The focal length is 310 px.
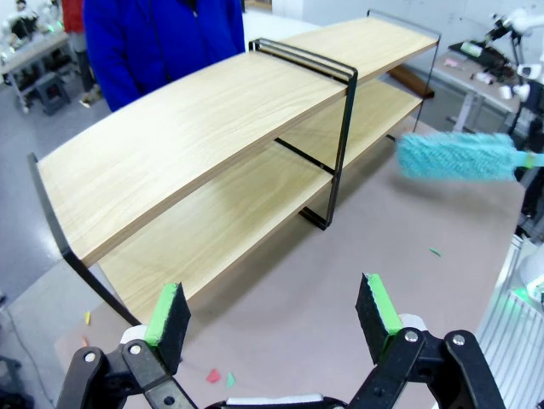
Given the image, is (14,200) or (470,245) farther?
(14,200)

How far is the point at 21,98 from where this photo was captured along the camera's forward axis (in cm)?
274.7

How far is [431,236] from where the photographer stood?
2.118 feet

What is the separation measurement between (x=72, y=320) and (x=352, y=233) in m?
1.541

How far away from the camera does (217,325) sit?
0.527m

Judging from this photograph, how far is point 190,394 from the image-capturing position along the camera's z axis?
1.455ft

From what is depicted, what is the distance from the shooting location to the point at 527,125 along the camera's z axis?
1.342m

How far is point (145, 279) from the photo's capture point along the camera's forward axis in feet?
1.364

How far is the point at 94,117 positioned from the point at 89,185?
2.939 meters

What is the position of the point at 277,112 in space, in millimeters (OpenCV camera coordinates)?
(7, -111, 362)

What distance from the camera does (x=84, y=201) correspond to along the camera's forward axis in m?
0.273

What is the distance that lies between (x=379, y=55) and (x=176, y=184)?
1.461ft

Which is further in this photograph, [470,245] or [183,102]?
[470,245]

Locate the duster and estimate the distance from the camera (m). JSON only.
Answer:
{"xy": [460, 156], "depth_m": 0.585}

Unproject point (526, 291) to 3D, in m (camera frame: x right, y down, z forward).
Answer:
(0.741, 0.250, 0.654)

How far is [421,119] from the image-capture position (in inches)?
98.73

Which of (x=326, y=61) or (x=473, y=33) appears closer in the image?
(x=326, y=61)

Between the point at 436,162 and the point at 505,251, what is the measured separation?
29.7cm
